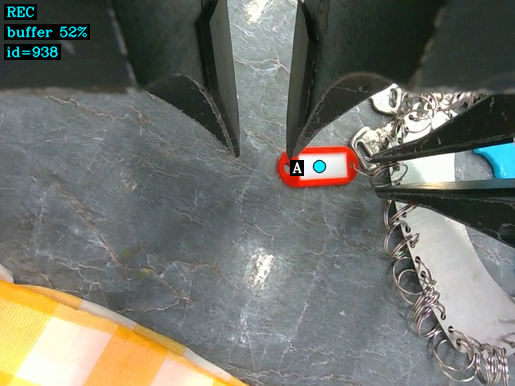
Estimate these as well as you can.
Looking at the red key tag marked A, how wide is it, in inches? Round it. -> roughly 1 inch
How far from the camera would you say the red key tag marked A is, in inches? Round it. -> roughly 7 inches
